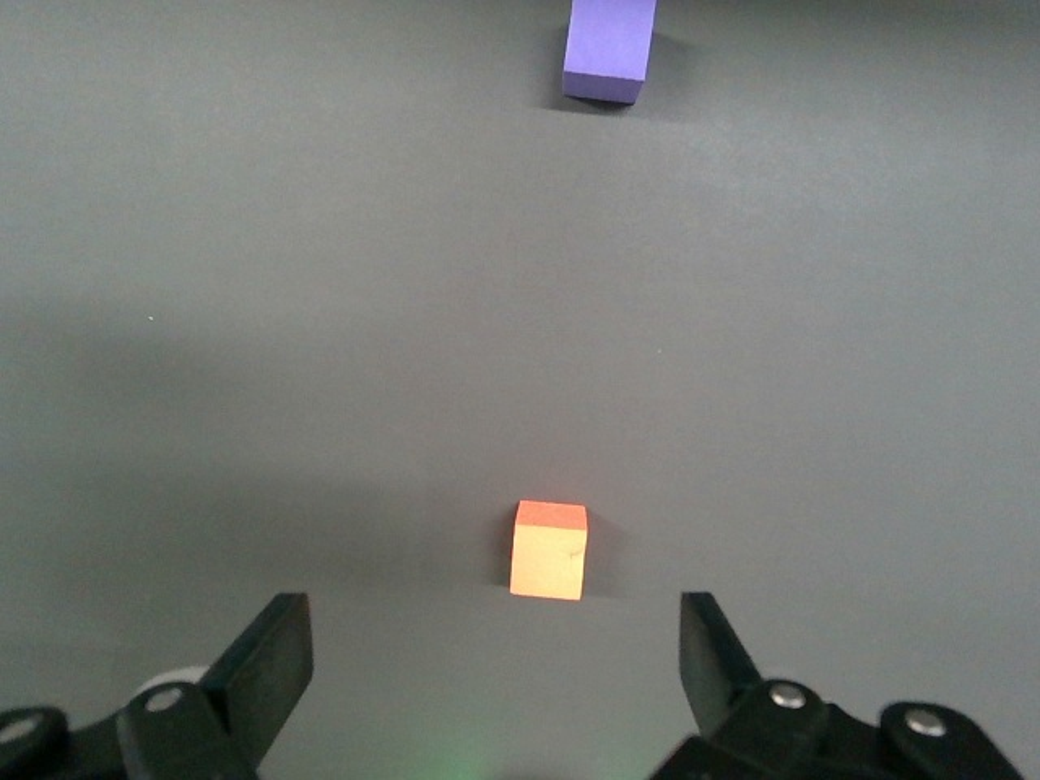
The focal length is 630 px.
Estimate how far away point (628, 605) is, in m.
0.593
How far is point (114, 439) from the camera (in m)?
0.596
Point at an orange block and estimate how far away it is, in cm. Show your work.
Position in the image: (550, 532)
Edges: (544, 597), (553, 503)
Apparent span = sqrt((553 - 544)^2 + (597 - 503)^2) = 94 px
True span: about 8.1 cm
Depth = focal length * true span / apparent span = 630 * 8.1 / 94 = 54.3 cm
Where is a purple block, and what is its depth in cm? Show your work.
Position in the image: (608, 36)
Edges: (567, 42), (649, 53)
Apparent span = sqrt((649 - 567)^2 + (53 - 42)^2) = 83 px
True span: about 6.2 cm
Depth = focal length * true span / apparent span = 630 * 6.2 / 83 = 47.1 cm
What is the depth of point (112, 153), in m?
0.554
